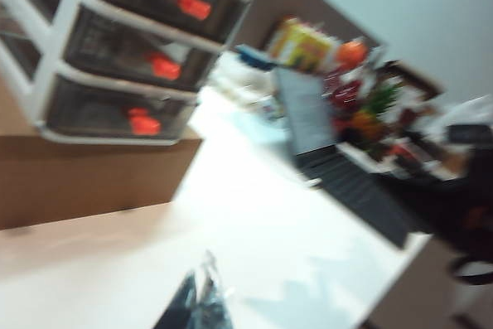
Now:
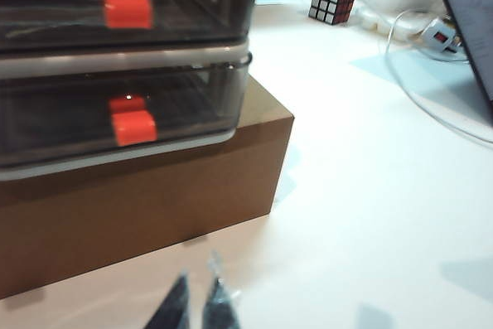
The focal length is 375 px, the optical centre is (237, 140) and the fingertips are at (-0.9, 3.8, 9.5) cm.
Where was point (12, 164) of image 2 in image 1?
[71, 133]
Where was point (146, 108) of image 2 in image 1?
[149, 117]
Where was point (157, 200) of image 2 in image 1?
[119, 176]
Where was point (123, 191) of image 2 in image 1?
[105, 166]
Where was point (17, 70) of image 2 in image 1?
[104, 85]
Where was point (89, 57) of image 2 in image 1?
[135, 85]
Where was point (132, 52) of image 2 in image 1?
[154, 87]
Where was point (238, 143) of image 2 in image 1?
[174, 148]
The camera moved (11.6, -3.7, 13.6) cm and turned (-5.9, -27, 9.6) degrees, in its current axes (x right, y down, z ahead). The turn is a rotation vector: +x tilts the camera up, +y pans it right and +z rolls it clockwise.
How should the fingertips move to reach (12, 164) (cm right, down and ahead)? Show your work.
Match in image 1: (71, 133)
Lens distortion: small
With the camera's turn undone = (71, 133) rotated by (5.9, 27, -9.6) degrees = (254, 107)
Shift in x = 254 − 12 = 242 px
Pixels from centre = 254 − 237 = 17 px
Depth = (focal length × move right − pixels from centre × move ahead) / shift = (375 × 11.6 − 17 × 13.6) / 242 = (4350 − 231.2) / 242 = 4118.8 / 242 = 17.0 cm
Right of the camera = (x − centre x) × depth / focal length = (12 − 237) × 17.0 / 375 = -10.2 cm
Down from the camera = (y − centre y) × depth / focal length = (164 − 140) × 17.0 / 375 = 1.1 cm
Offset = (right, down, depth) − fingertips = (-10.2, 1.1, 17.0) − (-0.9, 3.8, 9.5) = (-9.3, -2.7, 7.5) cm
Between the fingers? no
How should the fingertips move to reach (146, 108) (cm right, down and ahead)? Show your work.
Match in image 1: (149, 117)
Lens distortion: small
With the camera's turn undone = (149, 117) rotated by (5.9, 27, -9.6) degrees = (322, 77)
Shift in x = 322 − 146 = 176 px
Pixels from centre = 322 − 237 = 85 px
Depth = (focal length × move right − pixels from centre × move ahead) / shift = (375 × 11.6 − 85 × 13.6) / 176 = (4350 − 1156) / 176 = 3194 / 176 = 18.1 cm
Right of the camera = (x − centre x) × depth / focal length = (146 − 237) × 18.1 / 375 = -4.4 cm
Down from the camera = (y − centre y) × depth / focal length = (108 − 140) × 18.1 / 375 = -1.5 cm
Offset = (right, down, depth) − fingertips = (-4.4, -1.5, 18.1) − (-0.9, 3.8, 9.5) = (-3.5, -5.3, 8.6) cm
Between the fingers? no
